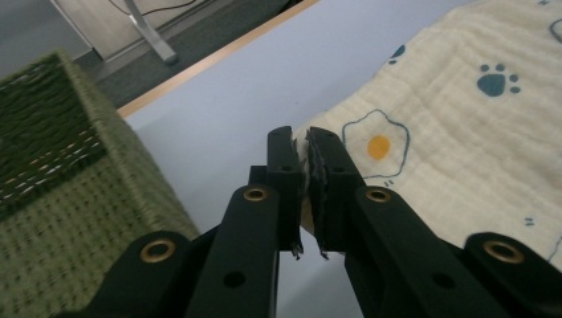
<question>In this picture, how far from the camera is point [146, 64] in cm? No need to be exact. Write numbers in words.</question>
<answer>One hundred thirty-seven centimetres.</answer>
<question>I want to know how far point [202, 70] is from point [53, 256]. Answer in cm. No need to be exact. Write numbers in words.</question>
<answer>Twenty-six centimetres.</answer>
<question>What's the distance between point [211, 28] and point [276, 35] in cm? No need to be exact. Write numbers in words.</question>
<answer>One hundred twenty-four centimetres.</answer>
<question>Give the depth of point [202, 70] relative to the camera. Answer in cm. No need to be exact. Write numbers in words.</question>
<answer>Thirty-eight centimetres.</answer>
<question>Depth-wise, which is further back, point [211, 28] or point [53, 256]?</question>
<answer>Point [211, 28].</answer>
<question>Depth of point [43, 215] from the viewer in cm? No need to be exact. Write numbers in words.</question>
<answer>Twenty-nine centimetres.</answer>
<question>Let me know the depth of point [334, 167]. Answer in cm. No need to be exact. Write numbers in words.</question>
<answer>Eight centimetres.</answer>
